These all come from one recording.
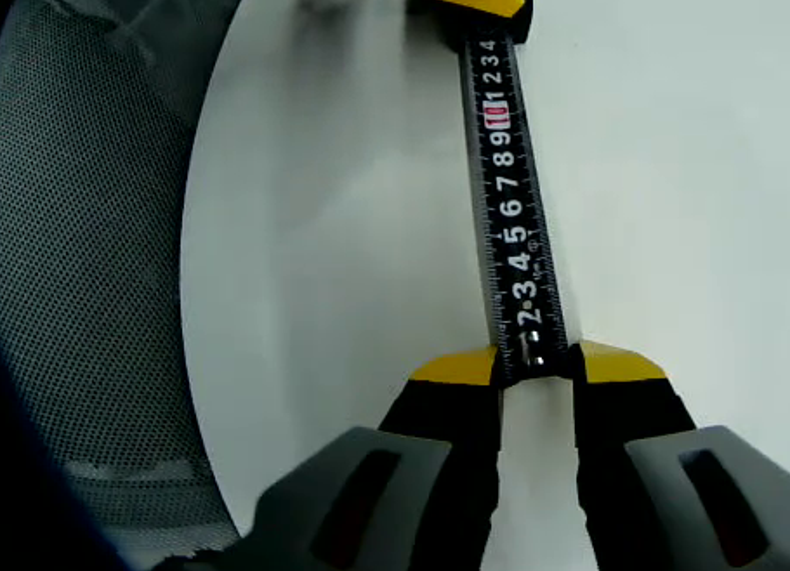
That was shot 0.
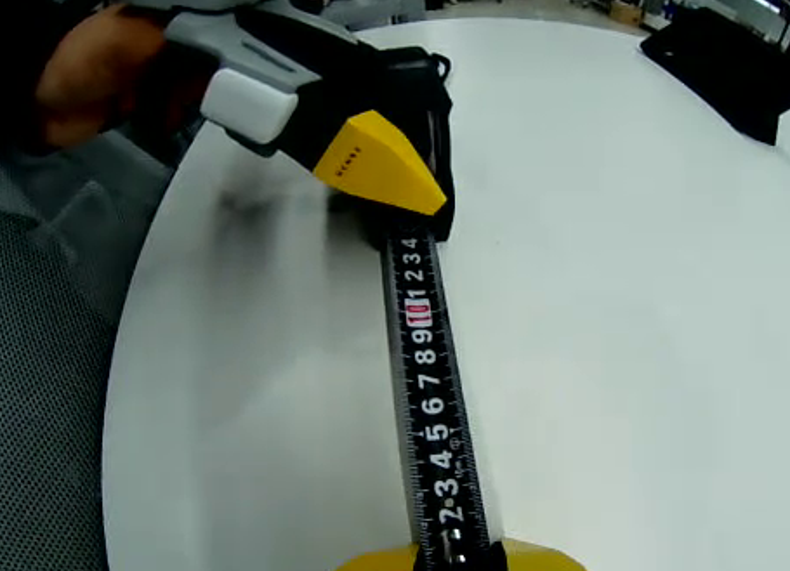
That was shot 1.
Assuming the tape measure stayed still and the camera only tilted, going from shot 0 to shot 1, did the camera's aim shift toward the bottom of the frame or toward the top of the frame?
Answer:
Toward the top of the frame.
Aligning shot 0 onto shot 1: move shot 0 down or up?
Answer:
Down.
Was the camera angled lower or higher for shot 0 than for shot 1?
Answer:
Lower.
